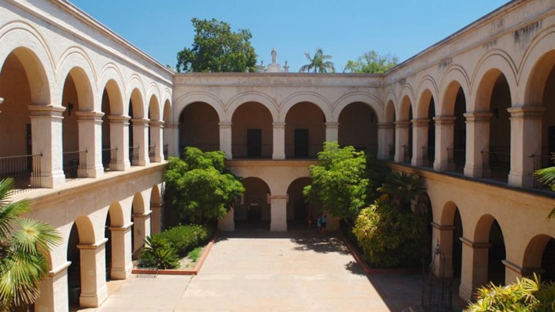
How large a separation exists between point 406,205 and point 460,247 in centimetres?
339

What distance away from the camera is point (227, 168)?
69.9 ft

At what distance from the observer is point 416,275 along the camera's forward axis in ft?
50.4

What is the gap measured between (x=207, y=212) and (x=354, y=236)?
254 inches

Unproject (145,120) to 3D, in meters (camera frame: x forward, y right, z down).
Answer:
(17.14, -5.07, -1.35)

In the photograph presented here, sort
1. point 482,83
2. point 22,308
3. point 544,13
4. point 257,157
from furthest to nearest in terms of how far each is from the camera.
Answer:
point 257,157, point 482,83, point 544,13, point 22,308

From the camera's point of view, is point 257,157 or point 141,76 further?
point 257,157

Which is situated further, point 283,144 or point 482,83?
point 283,144

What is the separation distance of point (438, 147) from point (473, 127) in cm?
226

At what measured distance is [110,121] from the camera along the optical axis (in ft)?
49.0

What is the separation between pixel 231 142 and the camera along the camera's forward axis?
24.9 m

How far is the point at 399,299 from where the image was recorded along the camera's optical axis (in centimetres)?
1308

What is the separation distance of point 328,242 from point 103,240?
1014 centimetres

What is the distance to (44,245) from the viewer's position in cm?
674

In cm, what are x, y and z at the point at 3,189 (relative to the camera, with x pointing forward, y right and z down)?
(636, -389, 47)

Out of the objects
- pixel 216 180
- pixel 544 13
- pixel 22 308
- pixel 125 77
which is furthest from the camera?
pixel 216 180

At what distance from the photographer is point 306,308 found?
12.5 m

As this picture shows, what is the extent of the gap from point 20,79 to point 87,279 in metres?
6.37

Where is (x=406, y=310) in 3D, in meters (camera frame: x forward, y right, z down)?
(12.25, 3.51, 4.22)

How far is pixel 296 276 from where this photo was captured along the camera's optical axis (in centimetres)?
1528

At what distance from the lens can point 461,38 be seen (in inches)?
526

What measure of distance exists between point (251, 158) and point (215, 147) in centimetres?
281

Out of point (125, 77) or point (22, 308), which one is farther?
point (125, 77)
